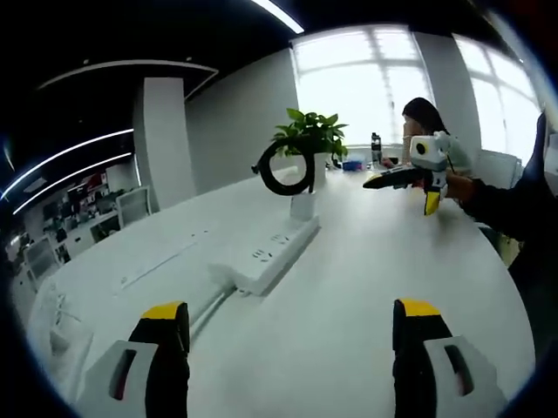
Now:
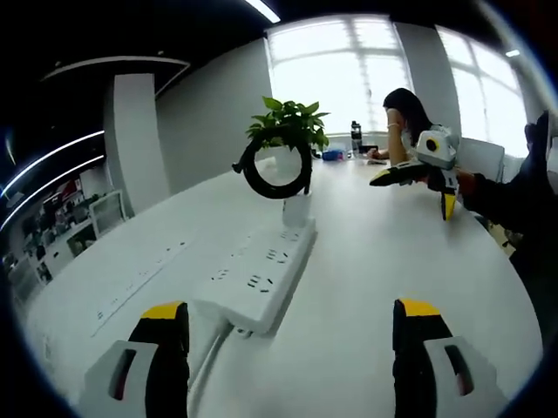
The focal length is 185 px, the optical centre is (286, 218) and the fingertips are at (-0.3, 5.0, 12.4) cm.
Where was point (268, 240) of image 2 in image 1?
[274, 229]
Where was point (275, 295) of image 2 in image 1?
[273, 264]
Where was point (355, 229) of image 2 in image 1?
[355, 227]
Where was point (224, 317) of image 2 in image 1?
[230, 279]
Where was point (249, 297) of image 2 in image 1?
[252, 263]
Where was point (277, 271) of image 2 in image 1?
[278, 248]
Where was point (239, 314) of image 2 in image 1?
[241, 275]
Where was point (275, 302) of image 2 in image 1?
[272, 269]
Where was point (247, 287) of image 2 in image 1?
[251, 257]
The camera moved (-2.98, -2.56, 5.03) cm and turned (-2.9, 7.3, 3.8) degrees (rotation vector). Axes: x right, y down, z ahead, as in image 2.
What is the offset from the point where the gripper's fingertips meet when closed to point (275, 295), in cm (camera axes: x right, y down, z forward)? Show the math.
Match in image 1: (273, 264)
Lens distortion: too large to triangulate
Depth by eye ≈ 16.1 cm
Right of the camera ≈ -1.0 cm
Down from the camera ≈ 7.1 cm
Offset = (right, down, depth) - fingertips = (-1.0, 7.1, 16.1) - (-0.3, 5.0, 12.4) = (-0.7, 2.1, 3.7) cm
Between the fingers? no
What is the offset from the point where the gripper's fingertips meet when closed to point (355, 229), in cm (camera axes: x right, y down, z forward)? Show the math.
Match in image 1: (355, 227)
Lens distortion: small
Corrected for the turn = (355, 227) rotated by (2.9, -7.3, -3.8) degrees = (329, 214)
Parallax in x = 329 - 355 = -26 px
Pixels from centre = 329 - 286 = 43 px
Depth = (focal length * move right - pixels from centre * move ahead) / parallax = (185 * (-2.98) - 43 * 5.03) / (-26) = (-551.3 - 216.29) / (-26) = -767.59 / (-26) = 29.5 cm
Right of the camera ≈ 11.5 cm
Down from the camera ≈ 1.8 cm
Offset = (right, down, depth) - fingertips = (11.5, 1.8, 29.5) - (-0.3, 5.0, 12.4) = (11.8, -3.2, 17.1) cm
Between the fingers? no
